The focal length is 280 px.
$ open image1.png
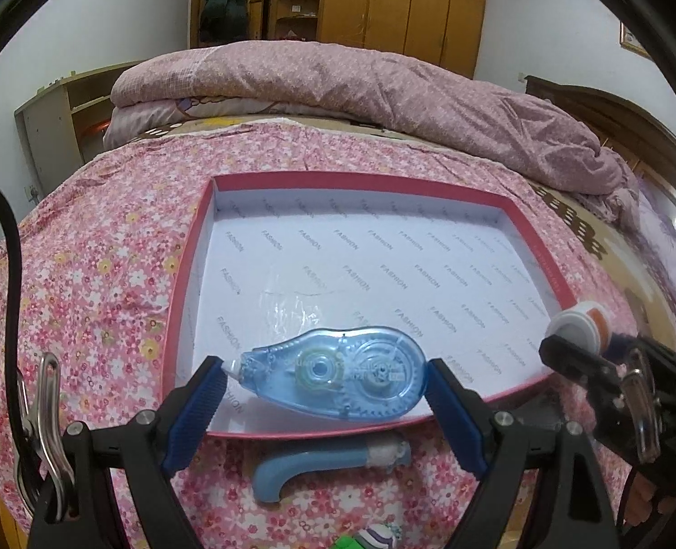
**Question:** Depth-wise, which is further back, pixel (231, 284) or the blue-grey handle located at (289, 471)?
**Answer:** pixel (231, 284)

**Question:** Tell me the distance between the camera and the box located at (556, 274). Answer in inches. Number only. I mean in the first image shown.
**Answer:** 7.4

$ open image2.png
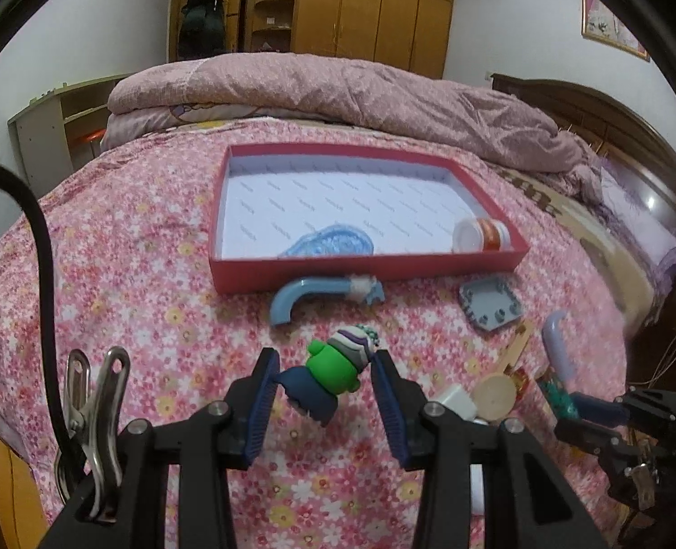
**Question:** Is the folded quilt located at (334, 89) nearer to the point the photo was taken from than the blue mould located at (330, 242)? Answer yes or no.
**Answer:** No.

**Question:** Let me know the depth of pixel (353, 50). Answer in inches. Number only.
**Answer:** 82.3

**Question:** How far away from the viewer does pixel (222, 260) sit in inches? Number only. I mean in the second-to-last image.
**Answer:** 6.9

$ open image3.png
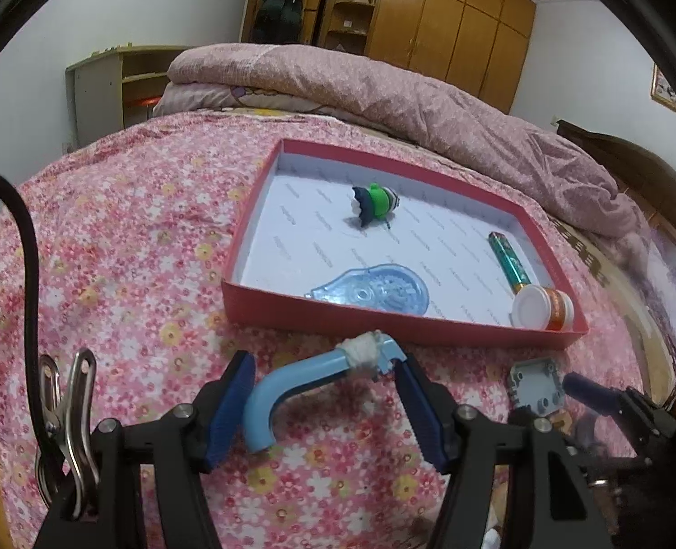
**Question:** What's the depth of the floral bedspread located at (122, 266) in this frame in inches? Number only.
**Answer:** 5.6

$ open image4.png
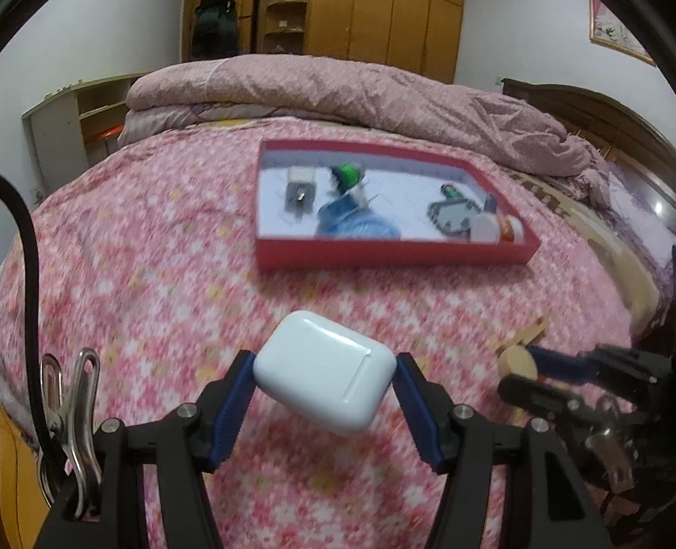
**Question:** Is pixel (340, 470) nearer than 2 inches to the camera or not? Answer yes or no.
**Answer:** No.

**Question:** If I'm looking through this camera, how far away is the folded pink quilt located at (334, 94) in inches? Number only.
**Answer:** 24.9

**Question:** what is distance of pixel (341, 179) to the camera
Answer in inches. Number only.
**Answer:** 10.3

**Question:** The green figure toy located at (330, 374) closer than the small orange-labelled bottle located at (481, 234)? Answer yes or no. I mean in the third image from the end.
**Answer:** Yes.

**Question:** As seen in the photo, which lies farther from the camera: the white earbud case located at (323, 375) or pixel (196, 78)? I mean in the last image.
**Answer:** pixel (196, 78)

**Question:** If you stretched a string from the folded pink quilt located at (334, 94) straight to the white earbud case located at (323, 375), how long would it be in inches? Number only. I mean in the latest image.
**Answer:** 29.4

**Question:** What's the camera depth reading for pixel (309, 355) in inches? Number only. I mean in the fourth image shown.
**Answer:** 4.2

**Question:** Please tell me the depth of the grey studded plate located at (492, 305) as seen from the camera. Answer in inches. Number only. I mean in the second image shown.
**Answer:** 8.1

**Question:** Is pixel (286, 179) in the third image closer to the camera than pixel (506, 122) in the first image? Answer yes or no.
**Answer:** Yes.

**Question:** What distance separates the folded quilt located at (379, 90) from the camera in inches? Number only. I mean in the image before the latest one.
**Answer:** 22.8

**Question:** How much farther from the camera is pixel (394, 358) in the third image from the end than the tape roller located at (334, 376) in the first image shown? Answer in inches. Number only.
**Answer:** 2.6

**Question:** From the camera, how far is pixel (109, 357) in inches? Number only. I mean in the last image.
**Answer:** 4.7

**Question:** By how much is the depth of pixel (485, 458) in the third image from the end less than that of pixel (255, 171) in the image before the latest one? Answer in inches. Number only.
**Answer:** 6.7

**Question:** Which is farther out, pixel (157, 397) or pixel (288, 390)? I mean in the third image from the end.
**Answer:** pixel (157, 397)

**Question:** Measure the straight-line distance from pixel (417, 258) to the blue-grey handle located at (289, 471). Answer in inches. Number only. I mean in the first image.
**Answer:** 6.6

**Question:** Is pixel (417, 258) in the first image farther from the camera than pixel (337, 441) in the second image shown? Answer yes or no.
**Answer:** Yes.

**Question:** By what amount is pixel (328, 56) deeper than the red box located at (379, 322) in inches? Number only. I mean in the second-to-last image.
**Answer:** 18.2

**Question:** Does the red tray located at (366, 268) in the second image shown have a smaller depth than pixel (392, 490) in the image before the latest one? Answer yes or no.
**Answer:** No.

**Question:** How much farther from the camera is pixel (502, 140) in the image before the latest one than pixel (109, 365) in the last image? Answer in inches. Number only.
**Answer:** 18.5

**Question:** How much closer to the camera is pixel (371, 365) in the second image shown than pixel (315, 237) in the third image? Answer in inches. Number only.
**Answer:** 3.1

